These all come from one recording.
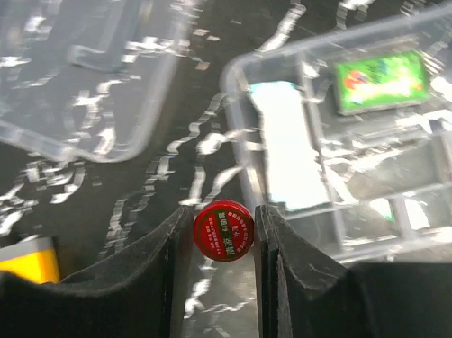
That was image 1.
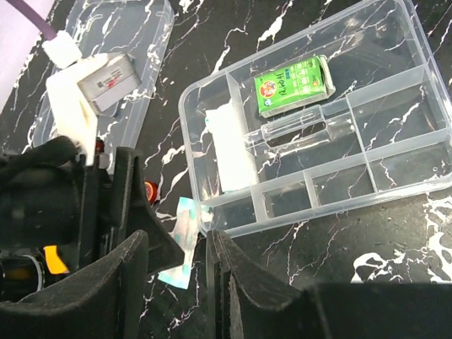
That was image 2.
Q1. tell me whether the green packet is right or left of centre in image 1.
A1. right

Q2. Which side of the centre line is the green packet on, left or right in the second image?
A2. right

